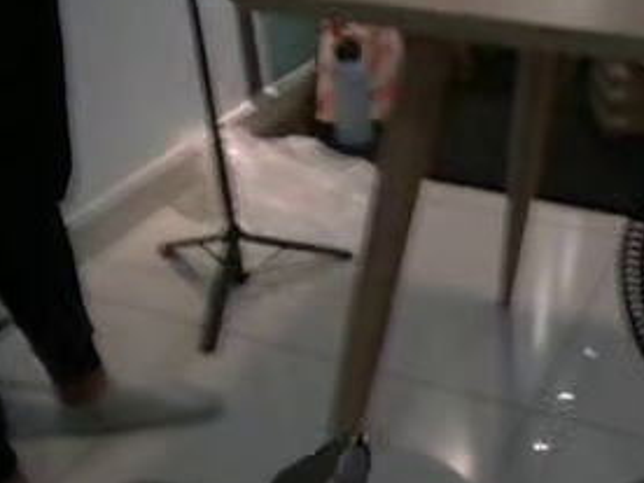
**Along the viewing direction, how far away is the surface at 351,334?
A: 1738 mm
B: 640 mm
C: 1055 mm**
C

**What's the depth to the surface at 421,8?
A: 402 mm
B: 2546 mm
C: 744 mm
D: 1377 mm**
C

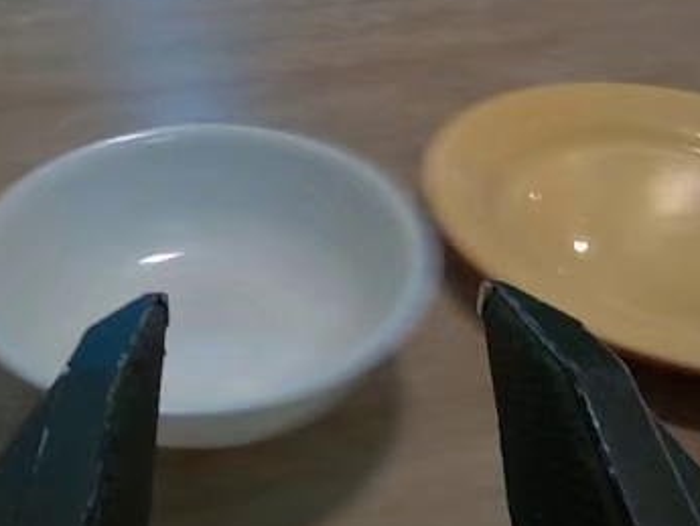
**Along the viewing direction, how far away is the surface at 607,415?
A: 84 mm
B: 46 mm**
A

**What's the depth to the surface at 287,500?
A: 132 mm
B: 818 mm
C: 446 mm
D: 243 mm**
D

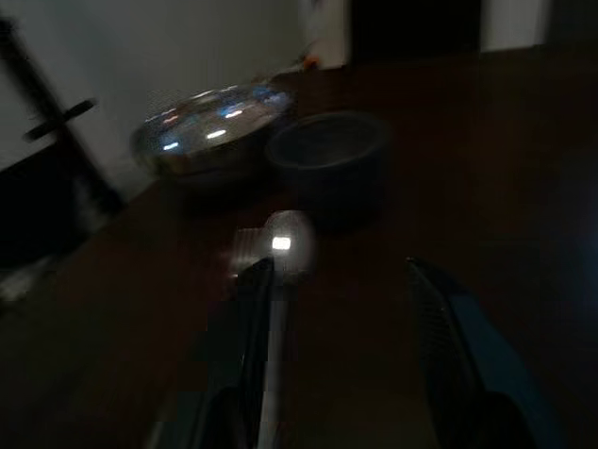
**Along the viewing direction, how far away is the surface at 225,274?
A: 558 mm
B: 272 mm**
B

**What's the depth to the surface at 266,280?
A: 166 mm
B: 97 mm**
B

